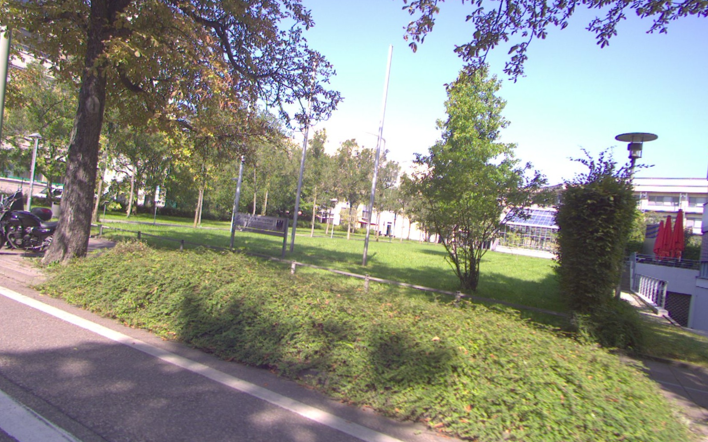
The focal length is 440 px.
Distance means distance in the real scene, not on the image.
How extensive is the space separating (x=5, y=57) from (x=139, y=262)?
841 centimetres

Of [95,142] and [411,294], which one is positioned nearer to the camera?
[95,142]

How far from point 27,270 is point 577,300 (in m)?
10.4

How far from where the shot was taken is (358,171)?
41.1 meters

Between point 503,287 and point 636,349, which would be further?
point 503,287

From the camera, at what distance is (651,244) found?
42105 millimetres

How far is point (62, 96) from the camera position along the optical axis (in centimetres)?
2435

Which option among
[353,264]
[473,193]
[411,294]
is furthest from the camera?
[353,264]

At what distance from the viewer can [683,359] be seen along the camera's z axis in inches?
297

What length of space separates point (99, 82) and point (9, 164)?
2423 centimetres

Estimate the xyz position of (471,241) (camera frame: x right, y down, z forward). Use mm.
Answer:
(3190, 547, 12226)

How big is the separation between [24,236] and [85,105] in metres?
3.16

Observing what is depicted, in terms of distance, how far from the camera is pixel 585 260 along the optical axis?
335 inches

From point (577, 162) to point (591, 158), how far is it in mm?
899

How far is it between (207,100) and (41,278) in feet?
13.6

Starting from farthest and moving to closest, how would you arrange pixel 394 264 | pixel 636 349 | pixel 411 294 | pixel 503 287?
1. pixel 394 264
2. pixel 503 287
3. pixel 411 294
4. pixel 636 349

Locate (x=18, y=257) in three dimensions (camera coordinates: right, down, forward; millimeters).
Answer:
(-7469, 779, 9436)

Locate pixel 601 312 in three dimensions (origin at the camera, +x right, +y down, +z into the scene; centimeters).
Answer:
(491, 176, 897)

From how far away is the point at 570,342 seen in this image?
7875 millimetres

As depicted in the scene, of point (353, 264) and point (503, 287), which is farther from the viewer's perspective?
point (353, 264)

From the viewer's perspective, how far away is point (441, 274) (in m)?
16.5

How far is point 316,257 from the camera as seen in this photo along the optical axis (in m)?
18.2

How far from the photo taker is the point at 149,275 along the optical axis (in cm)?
635
